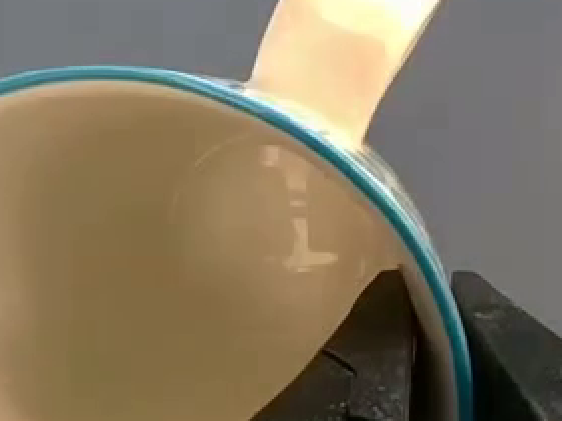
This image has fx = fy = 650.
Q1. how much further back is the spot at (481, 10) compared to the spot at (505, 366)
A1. 15.5 centimetres

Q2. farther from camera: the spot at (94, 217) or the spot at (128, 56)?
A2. the spot at (128, 56)

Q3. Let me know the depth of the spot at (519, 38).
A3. 22.5 centimetres

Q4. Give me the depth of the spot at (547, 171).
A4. 22.7 centimetres

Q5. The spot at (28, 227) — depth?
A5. 12.4 centimetres

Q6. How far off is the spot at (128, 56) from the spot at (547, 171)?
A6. 15.5 centimetres

